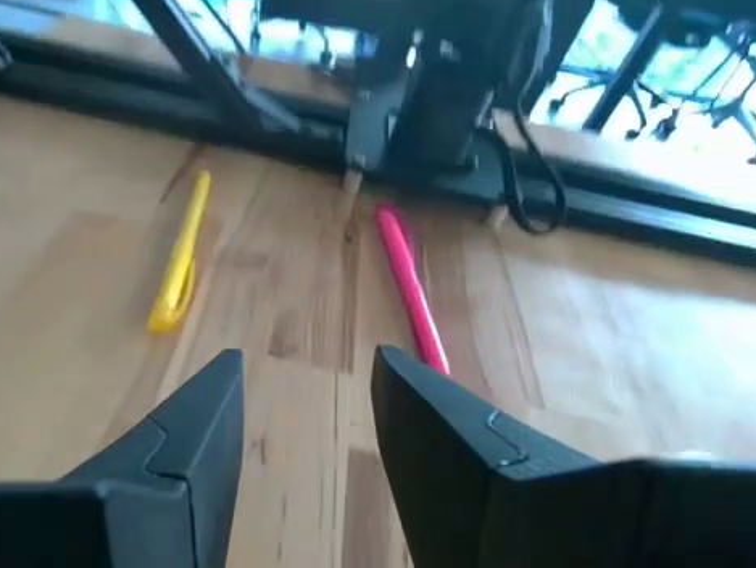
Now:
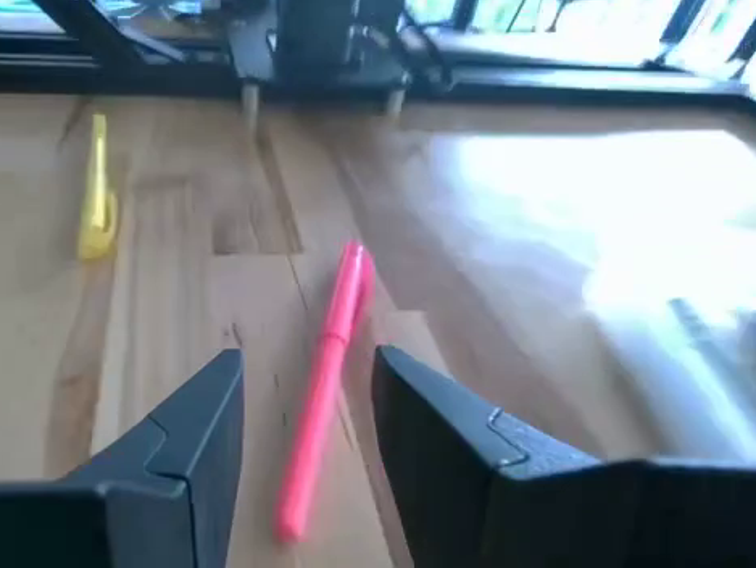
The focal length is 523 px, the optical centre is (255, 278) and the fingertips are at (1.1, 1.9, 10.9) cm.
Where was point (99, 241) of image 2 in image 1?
[169, 313]
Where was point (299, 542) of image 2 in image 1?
out of view
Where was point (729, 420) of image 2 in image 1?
out of view
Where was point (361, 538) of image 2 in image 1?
out of view
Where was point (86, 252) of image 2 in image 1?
[155, 323]
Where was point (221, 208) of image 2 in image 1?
[288, 304]
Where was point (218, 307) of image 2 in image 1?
[255, 414]
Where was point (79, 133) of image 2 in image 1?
[183, 188]
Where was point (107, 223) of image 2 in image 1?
[181, 296]
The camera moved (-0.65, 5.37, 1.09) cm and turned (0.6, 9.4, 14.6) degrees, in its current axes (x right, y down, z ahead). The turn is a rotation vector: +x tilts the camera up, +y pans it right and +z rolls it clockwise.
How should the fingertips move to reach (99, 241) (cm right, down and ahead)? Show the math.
Same point in image 1: (169, 313)
Lens distortion: small
With the camera's turn undone = (169, 313) rotated by (-0.6, -9.4, -14.6) degrees = (91, 353)
Shift in y = 353 - 241 = 112 px
Pixels from centre = 353 - 278 = 75 px
Depth = (focal length · move down - pixels from centre · move ahead) / shift = (523 · 5.37 - 75 · 1.09) / 112 = (2808.51 - 81.75) / 112 = 2726.76 / 112 = 24.3 cm
Right of the camera = (x - centre x) · depth / focal length = (99 - 255) · 24.3 / 523 = -7.2 cm
Down from the camera = (y - centre y) · depth / focal length = (241 - 278) · 24.3 / 523 = -1.7 cm
Offset = (right, down, depth) - fingertips = (-7.2, -1.7, 24.3) - (1.1, 1.9, 10.9) = (-8.3, -3.6, 13.4) cm
If I closed now, would that point be between the fingertips? no
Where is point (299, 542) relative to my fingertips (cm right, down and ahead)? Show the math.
Same point in image 1: out of view, so can't triangulate
Estimated depth ≈ 14.8 cm
Right of the camera = (x - centre x) · depth / focal length = (299 - 255) · 14.8 / 523 = 1.2 cm
Down from the camera = (y - centre y) · depth / focal length = (542 - 278) · 14.8 / 523 = 7.5 cm
Offset = (right, down, depth) - fingertips = (1.2, 7.5, 14.8) - (1.1, 1.9, 10.9) = (0.1, 5.6, 3.9) cm
If I closed now, would that point be between the fingertips? no
